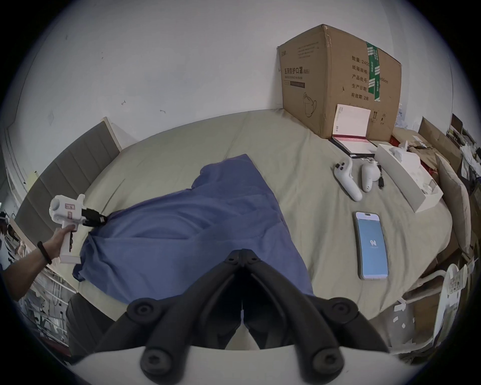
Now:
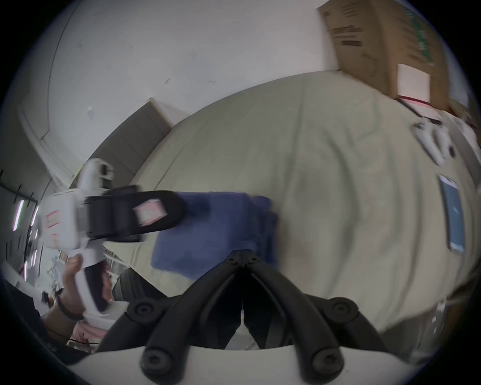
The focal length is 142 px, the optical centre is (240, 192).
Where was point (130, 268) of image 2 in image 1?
[79, 292]
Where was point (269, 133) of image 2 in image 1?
[193, 178]
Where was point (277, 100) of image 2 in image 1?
[211, 142]
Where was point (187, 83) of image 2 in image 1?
[140, 108]
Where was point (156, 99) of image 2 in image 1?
[110, 120]
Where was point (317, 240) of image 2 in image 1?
hidden
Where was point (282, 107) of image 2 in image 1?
[212, 151]
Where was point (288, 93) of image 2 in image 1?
[223, 134]
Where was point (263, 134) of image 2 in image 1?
[188, 178]
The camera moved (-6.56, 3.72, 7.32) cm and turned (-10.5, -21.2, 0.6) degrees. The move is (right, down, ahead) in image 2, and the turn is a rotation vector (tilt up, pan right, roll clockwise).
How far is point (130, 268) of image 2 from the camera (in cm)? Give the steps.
Match in image 1: (79, 292)
Lens distortion: too large to triangulate
Depth by eye ≈ 31.4 cm
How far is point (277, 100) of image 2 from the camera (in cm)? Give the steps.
Match in image 1: (211, 142)
Lens distortion: too large to triangulate
Depth by eye ≈ 49.0 cm
